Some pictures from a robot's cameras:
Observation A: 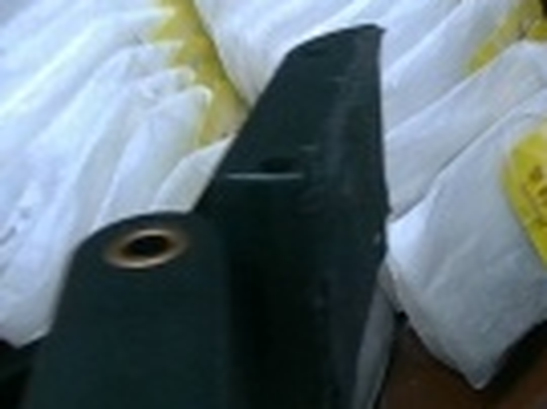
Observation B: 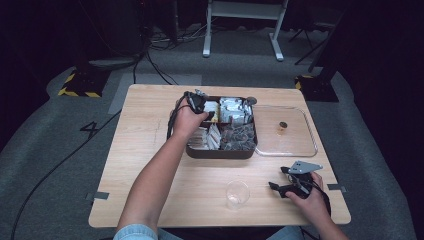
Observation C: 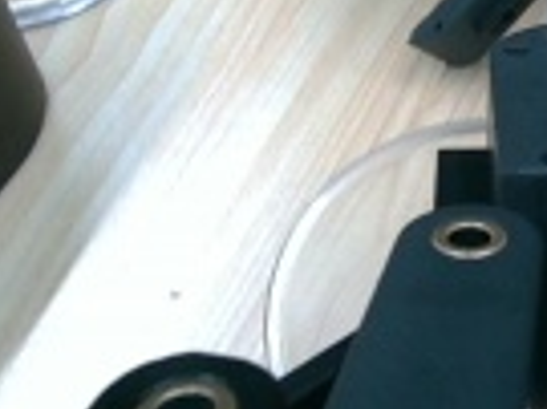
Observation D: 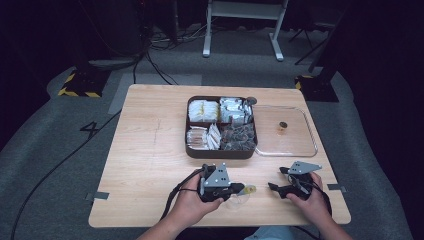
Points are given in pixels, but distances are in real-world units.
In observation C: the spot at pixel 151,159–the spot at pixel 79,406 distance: 75 mm
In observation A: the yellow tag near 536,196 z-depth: 159 mm
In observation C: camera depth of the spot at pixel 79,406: 234 mm
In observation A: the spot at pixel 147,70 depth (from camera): 172 mm
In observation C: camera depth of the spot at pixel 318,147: 270 mm
